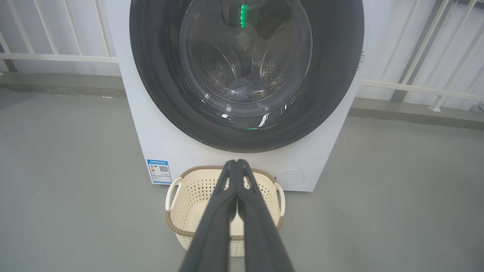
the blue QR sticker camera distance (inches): 23.7
